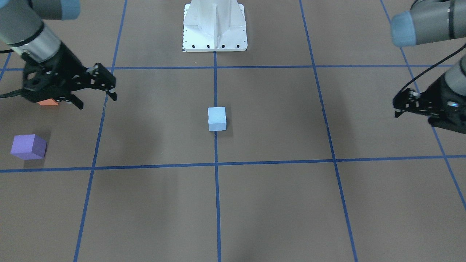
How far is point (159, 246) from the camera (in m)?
0.727
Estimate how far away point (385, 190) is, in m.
0.821
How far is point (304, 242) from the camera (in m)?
0.748
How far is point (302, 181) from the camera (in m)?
0.822
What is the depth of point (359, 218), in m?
0.781
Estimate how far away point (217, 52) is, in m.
1.027
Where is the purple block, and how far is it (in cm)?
(27, 147), 76.5 cm
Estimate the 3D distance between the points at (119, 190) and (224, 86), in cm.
51.3
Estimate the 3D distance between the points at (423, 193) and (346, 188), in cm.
25.9
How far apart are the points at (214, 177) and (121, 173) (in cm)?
29.7
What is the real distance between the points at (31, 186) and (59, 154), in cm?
12.1
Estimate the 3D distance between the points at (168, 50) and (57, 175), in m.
0.595
